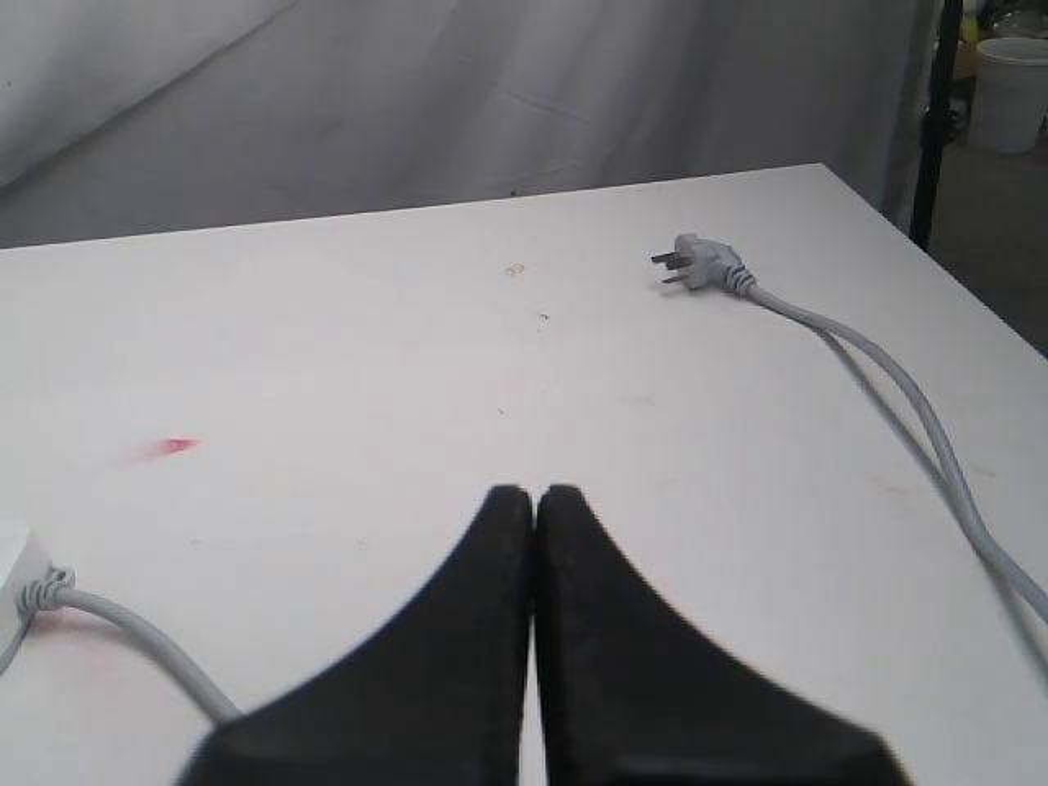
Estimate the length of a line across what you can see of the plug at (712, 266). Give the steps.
True size ≈ 6.0 cm
Edge pixels: (662, 253), (753, 278)
Apparent size = √((753 - 662)² + (278 - 253)²) = 94 px
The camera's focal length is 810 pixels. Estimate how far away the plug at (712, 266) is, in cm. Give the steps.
Depth = focal length · true size / apparent size = 810 · 6.0 / 94 = 51.7 cm
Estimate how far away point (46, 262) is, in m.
0.63
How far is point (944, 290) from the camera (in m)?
0.50
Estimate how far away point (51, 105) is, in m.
0.84
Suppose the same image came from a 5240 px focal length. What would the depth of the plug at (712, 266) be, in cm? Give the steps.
Depth = focal length · true size / apparent size = 5240 · 6.0 / 94 = 334.5 cm
